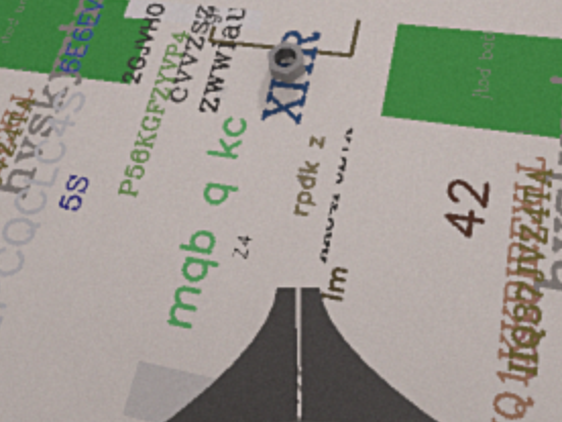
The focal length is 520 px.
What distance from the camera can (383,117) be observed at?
0.278 meters

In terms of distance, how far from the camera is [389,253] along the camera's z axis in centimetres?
25.5

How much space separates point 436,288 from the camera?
0.246 m

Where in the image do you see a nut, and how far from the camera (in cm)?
(284, 54), 29.5 cm

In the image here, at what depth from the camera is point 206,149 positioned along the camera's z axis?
0.290 metres

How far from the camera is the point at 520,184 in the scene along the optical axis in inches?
9.99

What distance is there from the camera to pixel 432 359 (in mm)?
237

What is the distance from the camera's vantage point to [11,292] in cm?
28.4

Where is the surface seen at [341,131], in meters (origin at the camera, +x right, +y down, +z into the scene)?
(0.033, -0.043, 0.280)

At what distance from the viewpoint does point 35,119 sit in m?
0.317
